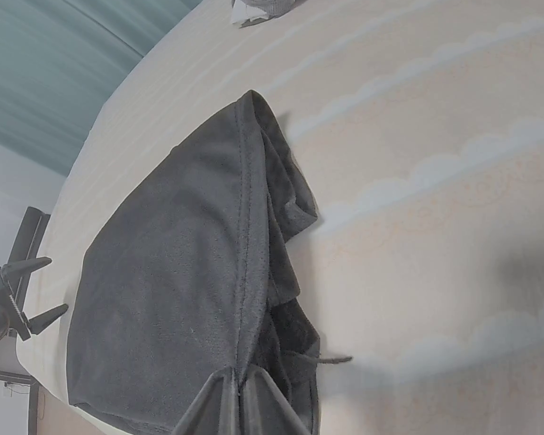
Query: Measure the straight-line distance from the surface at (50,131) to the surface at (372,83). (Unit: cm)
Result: 245.8 cm
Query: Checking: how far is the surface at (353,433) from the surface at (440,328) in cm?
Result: 5.5 cm
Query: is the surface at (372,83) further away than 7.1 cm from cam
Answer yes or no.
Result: Yes
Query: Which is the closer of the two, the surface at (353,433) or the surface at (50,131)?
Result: The surface at (353,433)
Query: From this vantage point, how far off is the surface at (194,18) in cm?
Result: 71.3 cm
